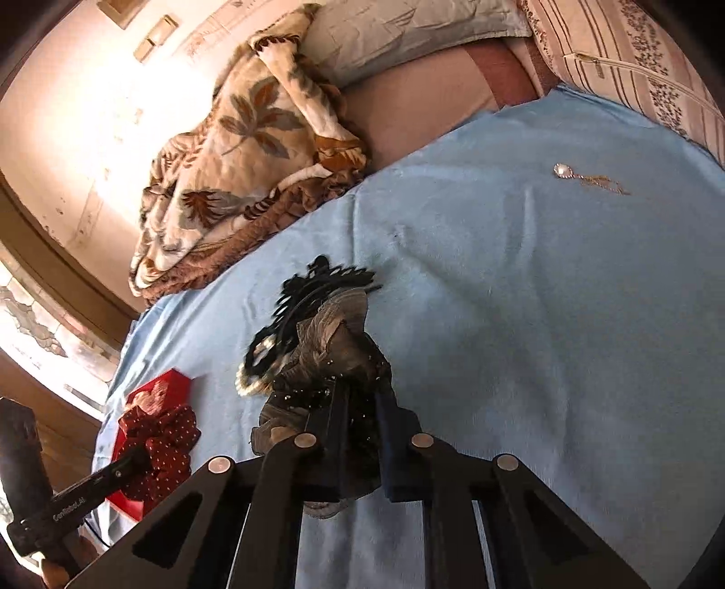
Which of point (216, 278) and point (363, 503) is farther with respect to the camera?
point (216, 278)

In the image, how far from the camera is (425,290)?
0.21 meters

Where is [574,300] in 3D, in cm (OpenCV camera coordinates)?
(13.5, -0.8, 13.5)

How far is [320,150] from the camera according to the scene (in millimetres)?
414

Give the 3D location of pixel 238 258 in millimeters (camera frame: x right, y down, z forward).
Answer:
(-243, -112, 524)

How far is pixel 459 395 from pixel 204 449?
0.894ft

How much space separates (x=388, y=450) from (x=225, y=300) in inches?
16.98

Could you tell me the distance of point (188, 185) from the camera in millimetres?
408

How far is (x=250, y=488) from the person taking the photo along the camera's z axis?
2.41 inches

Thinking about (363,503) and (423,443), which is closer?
(423,443)

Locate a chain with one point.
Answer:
[562, 170]

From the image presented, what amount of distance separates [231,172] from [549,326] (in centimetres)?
47.6

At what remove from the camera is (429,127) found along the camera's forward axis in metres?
0.38

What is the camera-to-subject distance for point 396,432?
83mm

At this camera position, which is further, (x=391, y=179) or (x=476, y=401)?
(x=391, y=179)

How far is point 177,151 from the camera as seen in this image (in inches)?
22.18

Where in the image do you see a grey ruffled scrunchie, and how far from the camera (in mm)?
[335,340], 118 mm

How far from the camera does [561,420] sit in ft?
0.35

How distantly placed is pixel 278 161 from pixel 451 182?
0.949 feet
